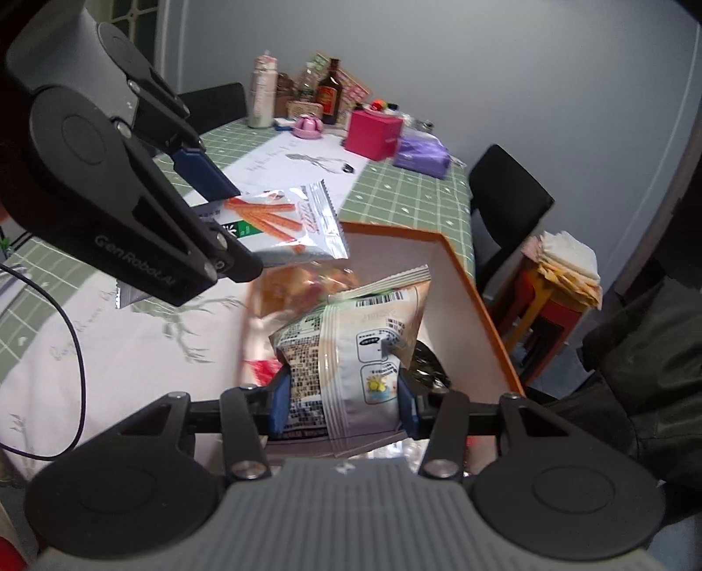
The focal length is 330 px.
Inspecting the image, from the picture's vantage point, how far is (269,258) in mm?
173

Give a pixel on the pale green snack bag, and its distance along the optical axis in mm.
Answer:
(351, 352), 130 mm

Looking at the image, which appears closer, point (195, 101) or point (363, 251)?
point (363, 251)

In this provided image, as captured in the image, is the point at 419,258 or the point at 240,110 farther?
the point at 240,110

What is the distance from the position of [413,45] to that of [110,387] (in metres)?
1.219

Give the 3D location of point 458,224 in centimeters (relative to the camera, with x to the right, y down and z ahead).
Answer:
(23.7, -15.4, 66.7)

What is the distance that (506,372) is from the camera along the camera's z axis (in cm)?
25.0

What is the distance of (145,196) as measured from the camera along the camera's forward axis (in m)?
0.080

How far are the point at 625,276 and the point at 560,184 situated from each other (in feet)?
6.364

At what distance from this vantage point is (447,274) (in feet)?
1.208

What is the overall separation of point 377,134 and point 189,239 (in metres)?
0.840

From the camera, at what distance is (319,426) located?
122 millimetres

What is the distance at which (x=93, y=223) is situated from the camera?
0.061 meters

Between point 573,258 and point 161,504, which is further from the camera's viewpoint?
point 573,258

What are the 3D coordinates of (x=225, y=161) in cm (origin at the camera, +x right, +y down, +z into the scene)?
(-29.7, -32.7, 71.5)

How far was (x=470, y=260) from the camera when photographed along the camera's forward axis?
57.0 cm

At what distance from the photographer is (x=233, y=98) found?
3.207 feet

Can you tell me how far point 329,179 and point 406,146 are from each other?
0.277 metres
